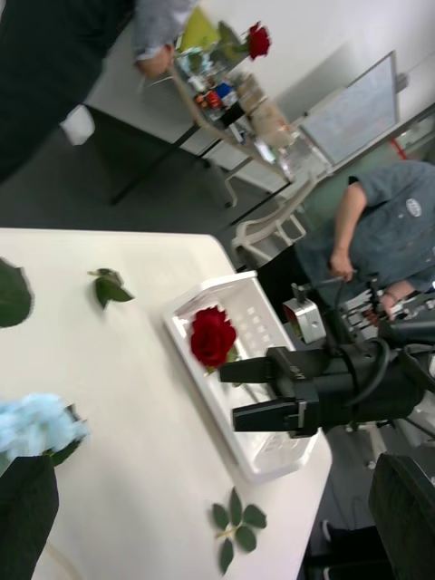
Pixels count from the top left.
- How much distance separates the camera from the spot at pixel 231,557?
(A) 21.1 inches
(B) 40.0 inches
- A
- Say the depth of the spot at pixel 138,145.
(A) 48.6 inches
(B) 103.8 inches
- B
- Could you estimate how far the spot at pixel 132,413 is from the camera?
(A) 13.4 inches
(B) 8.7 inches
(C) 20.7 inches
- C
- Of the spot at pixel 70,237 and the spot at pixel 344,526, which is a longer way from the camera?
(A) the spot at pixel 344,526
(B) the spot at pixel 70,237
- A
- From where the camera sits, does the spot at pixel 228,224 lie nearer than the spot at pixel 72,476?
(A) No
(B) Yes
- A
- I need the actual distance from the spot at pixel 72,476 to the spot at pixel 228,224, not the on-screen one.
(A) 64.6 inches
(B) 119.4 inches
- B
